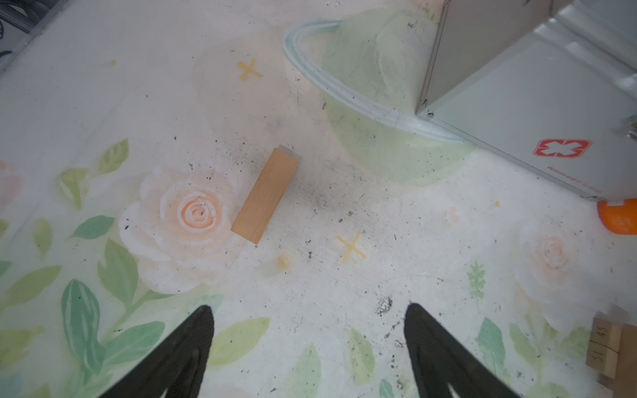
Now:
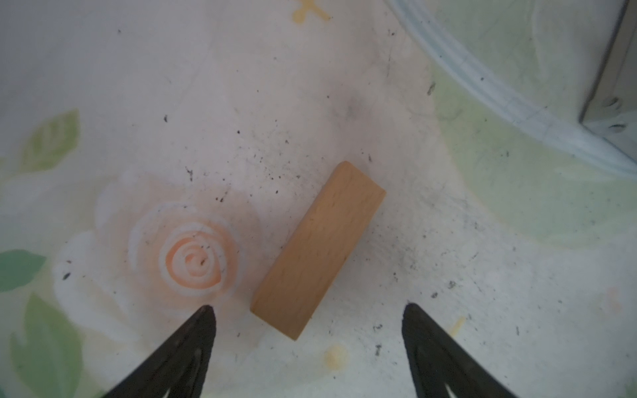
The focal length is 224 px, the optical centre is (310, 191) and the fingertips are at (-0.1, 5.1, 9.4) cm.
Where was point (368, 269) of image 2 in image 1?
[299, 209]
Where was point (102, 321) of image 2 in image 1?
[147, 250]
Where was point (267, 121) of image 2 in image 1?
[231, 133]
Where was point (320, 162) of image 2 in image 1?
[264, 152]
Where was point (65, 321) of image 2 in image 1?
[127, 252]
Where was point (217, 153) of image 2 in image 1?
[205, 153]
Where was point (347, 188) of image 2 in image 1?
[277, 162]
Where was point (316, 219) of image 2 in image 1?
[261, 179]
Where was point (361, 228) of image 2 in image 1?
[287, 180]
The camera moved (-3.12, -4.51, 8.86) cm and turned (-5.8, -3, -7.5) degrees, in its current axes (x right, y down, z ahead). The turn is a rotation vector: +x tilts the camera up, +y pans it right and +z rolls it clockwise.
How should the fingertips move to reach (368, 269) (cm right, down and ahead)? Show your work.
Same point in image 1: (299, 209)
Lens distortion: small
Corrected for the turn = (299, 209) rotated by (5.8, 3, 7.5) degrees = (310, 186)
Disparity in y = 186 - 269 = -83 px
Pixels from centre = 186 - 191 = -5 px
Depth = (focal length * move down - pixels from centre * move ahead) / disparity = (224 * (-4.51) - (-5) * 8.86) / (-83) = (-1010.24 - (-44.3)) / (-83) = -965.94 / (-83) = 11.6 cm
Right of the camera ≈ 3.0 cm
Down from the camera ≈ 3.8 cm
From the fingertips = (right, down, depth) - fingertips = (3.0, 3.8, 11.6) - (-0.1, 5.1, 9.4) = (3.1, -1.3, 2.2) cm
Would closing now pinch that exact spot? no
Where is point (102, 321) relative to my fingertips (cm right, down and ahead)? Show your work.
Same point in image 1: (147, 250)
Lens distortion: small
Corrected for the turn = (147, 250) rotated by (5.8, 3, 7.5) degrees = (162, 205)
Disparity in y = 205 - 321 = -116 px
Pixels from centre = 205 - 191 = 14 px
Depth = (focal length * move down - pixels from centre * move ahead) / disparity = (224 * (-4.51) - 14 * 8.86) / (-116) = (-1010.24 - 124.04) / (-116) = -1134.28 / (-116) = 9.8 cm
Right of the camera ≈ -9.2 cm
Down from the camera ≈ 5.3 cm
From the fingertips = (right, down, depth) - fingertips = (-9.2, 5.3, 9.8) - (-0.1, 5.1, 9.4) = (-9.1, 0.2, 0.4) cm
Would closing now pinch that exact spot? no
